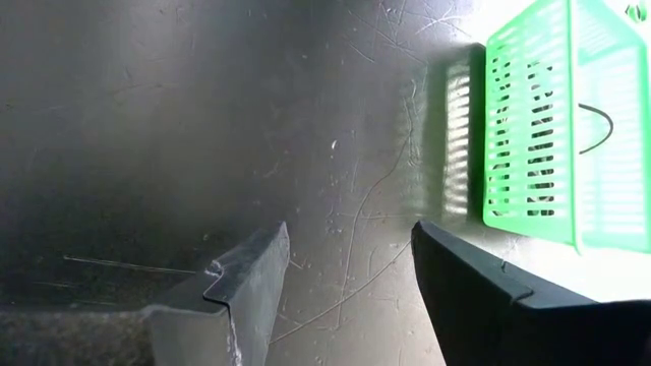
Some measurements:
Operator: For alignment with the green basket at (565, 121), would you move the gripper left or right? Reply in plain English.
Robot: Compared with the jaws, the green basket at (565, 121) is off to the right.
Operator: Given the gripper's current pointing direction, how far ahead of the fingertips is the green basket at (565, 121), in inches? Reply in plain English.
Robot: Depth-wise, along the approach, the green basket at (565, 121) lies in front of the fingers by 2.6 in.
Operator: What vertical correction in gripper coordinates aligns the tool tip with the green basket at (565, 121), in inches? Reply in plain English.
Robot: The up/down move of the end effector in its own frame that lines it up with the green basket at (565, 121) is 1.1 in up.
